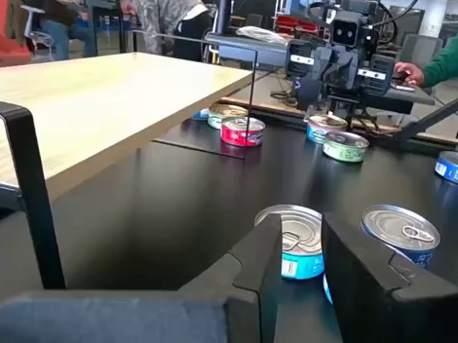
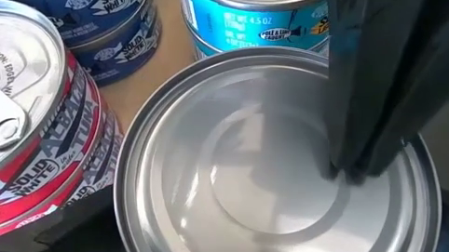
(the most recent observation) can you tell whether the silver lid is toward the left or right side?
Left.
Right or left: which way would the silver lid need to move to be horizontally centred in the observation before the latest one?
Left.
